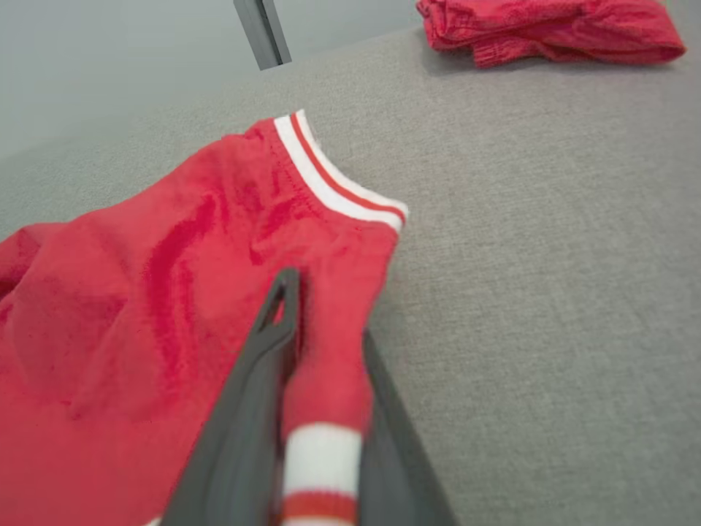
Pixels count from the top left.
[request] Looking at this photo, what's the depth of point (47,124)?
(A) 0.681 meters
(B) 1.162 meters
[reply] A
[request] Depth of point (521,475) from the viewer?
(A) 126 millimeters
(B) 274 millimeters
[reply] A
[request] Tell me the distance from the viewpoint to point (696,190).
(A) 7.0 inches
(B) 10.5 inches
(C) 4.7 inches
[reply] A
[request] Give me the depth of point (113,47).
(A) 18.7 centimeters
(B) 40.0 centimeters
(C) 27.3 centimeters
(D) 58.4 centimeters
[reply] D
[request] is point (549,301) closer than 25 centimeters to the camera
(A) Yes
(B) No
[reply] A
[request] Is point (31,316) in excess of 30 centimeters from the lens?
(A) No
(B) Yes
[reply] A
